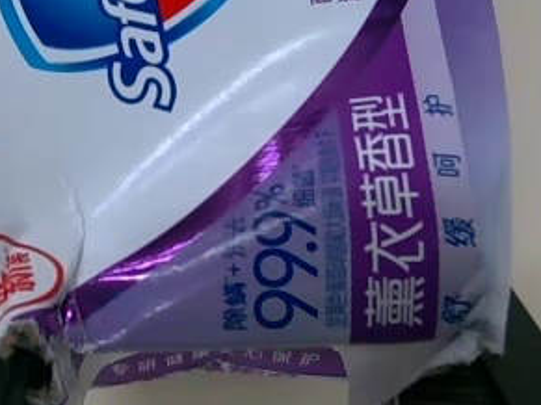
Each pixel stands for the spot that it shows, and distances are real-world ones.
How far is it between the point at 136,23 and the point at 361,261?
0.035 metres

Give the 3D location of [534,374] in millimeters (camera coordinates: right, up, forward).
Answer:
(24, -16, 71)

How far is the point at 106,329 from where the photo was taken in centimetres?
6.4

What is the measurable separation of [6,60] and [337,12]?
3.6 cm

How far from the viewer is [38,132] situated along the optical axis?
0.071 metres

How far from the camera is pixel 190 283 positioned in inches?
2.58

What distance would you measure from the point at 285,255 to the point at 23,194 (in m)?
0.026

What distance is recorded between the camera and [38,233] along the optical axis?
0.216 feet

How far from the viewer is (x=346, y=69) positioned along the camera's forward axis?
0.245 ft

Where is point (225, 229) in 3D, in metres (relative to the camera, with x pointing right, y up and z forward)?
(-0.004, -0.002, 0.067)

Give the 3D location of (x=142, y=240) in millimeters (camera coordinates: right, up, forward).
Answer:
(-12, -4, 67)

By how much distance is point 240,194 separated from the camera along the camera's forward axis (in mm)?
69

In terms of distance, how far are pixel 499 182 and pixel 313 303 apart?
0.071 ft

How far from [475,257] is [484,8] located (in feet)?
0.095

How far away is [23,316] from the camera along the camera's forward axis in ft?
0.208

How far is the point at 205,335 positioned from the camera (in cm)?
6.5

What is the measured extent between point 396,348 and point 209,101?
29 mm

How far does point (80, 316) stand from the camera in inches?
2.51
